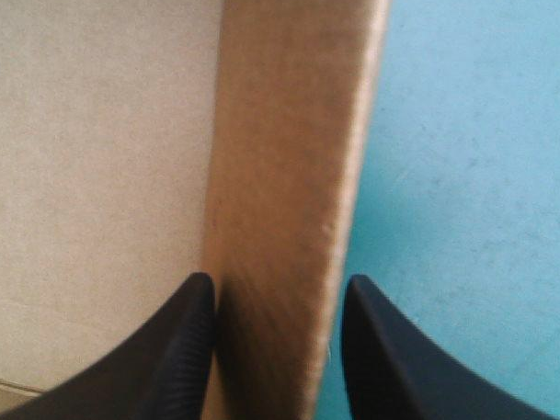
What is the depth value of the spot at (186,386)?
9.2 cm

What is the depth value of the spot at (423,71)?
15.7 cm

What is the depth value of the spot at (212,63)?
16.1 cm

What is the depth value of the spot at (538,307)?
17.0 cm

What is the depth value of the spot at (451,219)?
16.7 cm

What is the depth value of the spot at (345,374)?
11.7 cm

